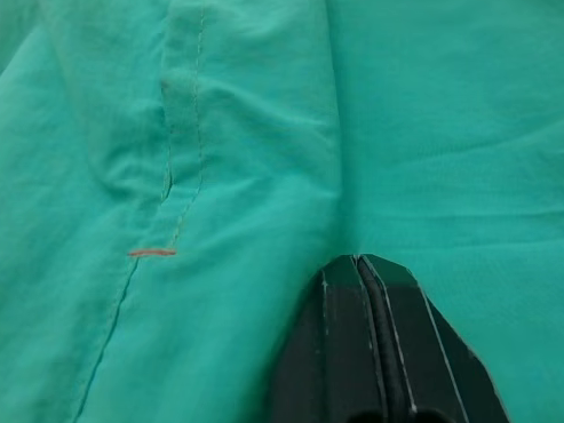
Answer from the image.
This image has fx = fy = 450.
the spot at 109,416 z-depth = 71 millimetres
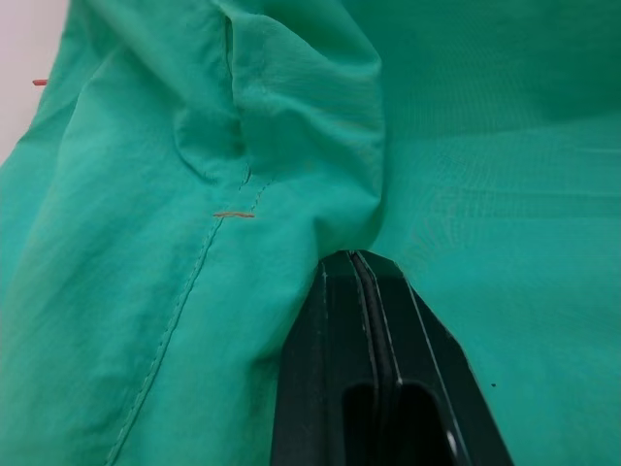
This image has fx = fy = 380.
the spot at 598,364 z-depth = 74 millimetres
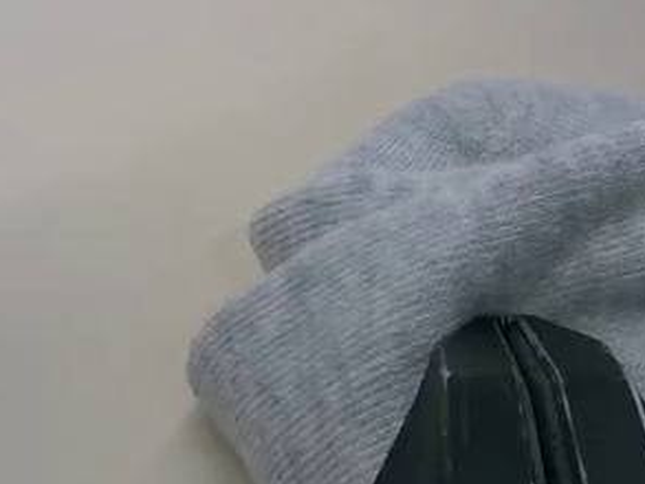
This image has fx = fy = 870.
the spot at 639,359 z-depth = 97 millimetres
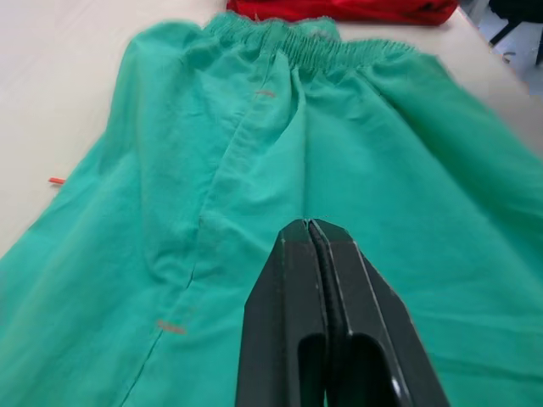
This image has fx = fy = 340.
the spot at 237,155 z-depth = 175 millimetres
